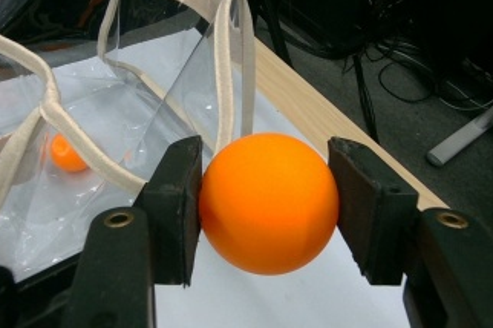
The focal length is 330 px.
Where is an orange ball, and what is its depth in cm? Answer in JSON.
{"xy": [66, 158], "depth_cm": 31.1}
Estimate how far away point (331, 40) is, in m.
1.62
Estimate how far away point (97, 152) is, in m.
0.14
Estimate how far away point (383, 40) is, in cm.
176.4
